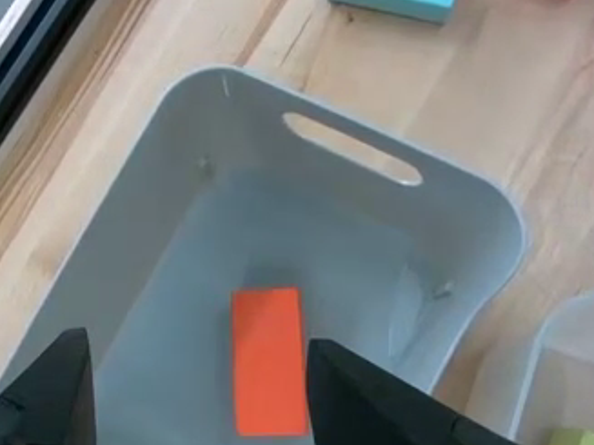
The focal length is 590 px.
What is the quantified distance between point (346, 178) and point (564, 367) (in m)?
0.119

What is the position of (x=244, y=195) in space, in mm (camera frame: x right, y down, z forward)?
(-27, -13, 293)

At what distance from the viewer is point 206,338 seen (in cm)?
27.6

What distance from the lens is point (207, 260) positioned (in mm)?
285

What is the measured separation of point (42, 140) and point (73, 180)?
0.030 m

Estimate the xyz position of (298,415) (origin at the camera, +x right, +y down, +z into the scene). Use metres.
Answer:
(0.000, 0.079, 0.240)

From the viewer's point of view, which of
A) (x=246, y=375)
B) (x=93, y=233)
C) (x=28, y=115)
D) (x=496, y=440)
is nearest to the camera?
(x=496, y=440)

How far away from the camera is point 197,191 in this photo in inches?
11.37

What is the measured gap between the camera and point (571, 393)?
10.23 inches

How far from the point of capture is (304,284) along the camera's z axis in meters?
0.282

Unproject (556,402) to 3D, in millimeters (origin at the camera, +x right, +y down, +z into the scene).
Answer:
(106, 75, 260)

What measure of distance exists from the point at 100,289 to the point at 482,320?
6.71 inches

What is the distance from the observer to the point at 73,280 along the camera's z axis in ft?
0.709

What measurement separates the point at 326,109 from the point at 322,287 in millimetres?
93

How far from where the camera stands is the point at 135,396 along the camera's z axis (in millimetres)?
269

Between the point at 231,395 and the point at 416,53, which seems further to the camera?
the point at 416,53

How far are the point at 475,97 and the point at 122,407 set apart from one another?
22.6 centimetres

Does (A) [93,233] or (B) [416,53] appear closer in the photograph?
(A) [93,233]

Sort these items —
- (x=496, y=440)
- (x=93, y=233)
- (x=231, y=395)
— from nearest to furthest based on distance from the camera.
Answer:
(x=496, y=440) < (x=93, y=233) < (x=231, y=395)

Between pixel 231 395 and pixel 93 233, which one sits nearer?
pixel 93 233

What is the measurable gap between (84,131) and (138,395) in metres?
0.141

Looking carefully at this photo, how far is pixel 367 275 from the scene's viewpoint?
0.282m

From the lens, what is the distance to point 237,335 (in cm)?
24.8
